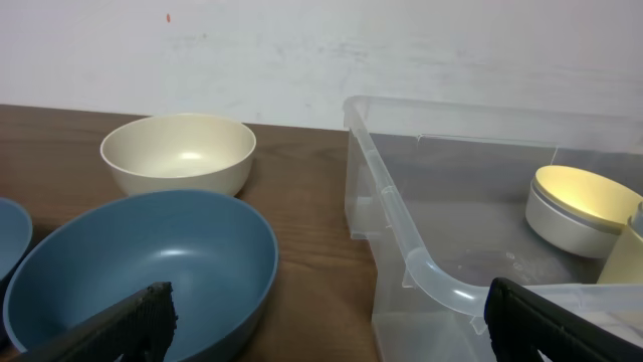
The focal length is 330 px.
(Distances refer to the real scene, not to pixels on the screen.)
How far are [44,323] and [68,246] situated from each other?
0.188 ft

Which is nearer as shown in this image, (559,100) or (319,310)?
(319,310)

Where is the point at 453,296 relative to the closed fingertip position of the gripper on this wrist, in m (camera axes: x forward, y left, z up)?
(0.047, -0.058, -0.017)

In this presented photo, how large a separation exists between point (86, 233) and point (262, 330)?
0.16m

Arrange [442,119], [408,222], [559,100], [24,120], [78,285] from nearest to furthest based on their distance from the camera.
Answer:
[408,222]
[78,285]
[442,119]
[24,120]
[559,100]

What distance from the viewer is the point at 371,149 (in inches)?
10.11

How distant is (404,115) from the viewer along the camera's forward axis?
0.37 metres

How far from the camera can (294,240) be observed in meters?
0.35

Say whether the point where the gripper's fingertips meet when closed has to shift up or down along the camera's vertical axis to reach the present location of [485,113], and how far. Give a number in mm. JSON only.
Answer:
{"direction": "up", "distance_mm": 114}

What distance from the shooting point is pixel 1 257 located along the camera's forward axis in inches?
10.32

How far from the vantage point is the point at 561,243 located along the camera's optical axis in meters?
0.35

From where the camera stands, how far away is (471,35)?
0.54 meters

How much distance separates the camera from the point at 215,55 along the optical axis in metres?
0.55

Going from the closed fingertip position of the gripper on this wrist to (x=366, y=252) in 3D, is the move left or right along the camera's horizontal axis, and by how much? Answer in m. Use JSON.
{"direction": "right", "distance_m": 0.045}

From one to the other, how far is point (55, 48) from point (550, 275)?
782 mm

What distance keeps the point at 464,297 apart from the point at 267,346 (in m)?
0.17

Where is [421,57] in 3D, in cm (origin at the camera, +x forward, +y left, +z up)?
(55.7, -16.6, 21.2)

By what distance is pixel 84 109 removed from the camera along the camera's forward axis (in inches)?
23.10

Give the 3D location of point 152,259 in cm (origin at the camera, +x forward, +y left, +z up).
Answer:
(29.8, 15.8, -7.2)

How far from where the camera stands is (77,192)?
38.1 centimetres

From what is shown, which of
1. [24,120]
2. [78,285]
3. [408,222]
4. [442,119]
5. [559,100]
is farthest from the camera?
[559,100]

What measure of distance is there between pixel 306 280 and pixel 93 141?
0.41 m

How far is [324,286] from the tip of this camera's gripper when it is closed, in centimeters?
21.9

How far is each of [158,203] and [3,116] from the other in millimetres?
458

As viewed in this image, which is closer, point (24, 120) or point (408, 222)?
point (408, 222)

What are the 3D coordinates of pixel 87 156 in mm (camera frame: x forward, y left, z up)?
(449, 329, 35)

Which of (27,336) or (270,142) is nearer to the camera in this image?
(27,336)
